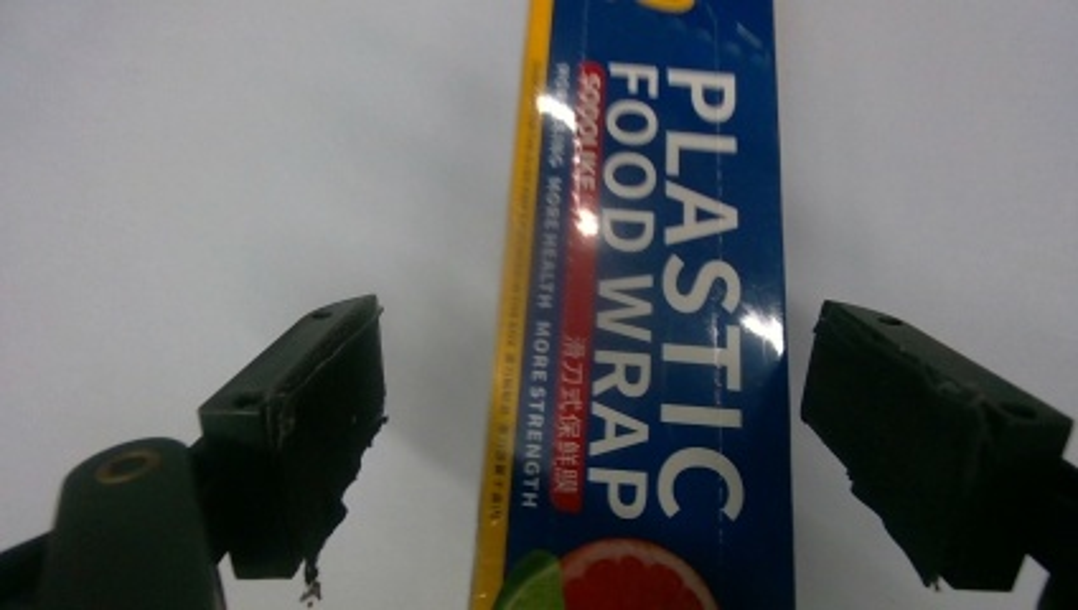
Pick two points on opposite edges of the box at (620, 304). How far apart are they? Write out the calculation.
Physical span ≈ 5.1 cm
Endpoints: (502, 304), (784, 304)
Span in the image = 784 − 502 = 282 px
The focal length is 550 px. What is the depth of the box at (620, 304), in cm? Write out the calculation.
Depth = focal length × physical span ÷ span in the image = 550 × 5.1 ÷ 282 = 9.9 cm
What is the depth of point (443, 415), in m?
0.15
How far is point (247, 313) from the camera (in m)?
0.16
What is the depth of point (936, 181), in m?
0.17
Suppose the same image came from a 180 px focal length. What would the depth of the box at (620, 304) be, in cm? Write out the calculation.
Depth = focal length × physical span ÷ span in the image = 180 × 5.1 ÷ 282 = 3.3 cm
